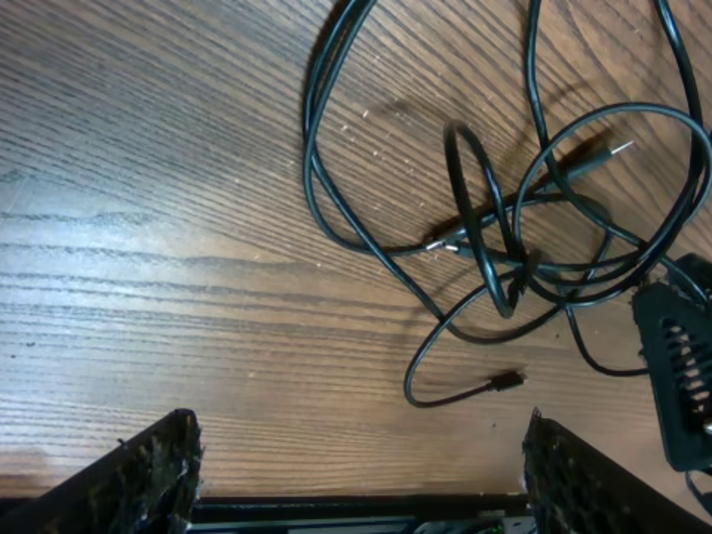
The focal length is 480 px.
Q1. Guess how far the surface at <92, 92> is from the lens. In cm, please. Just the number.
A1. 17.0

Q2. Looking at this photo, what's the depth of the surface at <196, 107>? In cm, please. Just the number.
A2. 18.3

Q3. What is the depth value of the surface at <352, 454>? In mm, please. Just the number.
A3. 374

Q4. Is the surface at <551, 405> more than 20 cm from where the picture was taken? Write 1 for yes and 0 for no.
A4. 1

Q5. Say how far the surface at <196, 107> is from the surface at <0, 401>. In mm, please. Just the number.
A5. 176

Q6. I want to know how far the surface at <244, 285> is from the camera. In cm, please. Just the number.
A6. 24.2

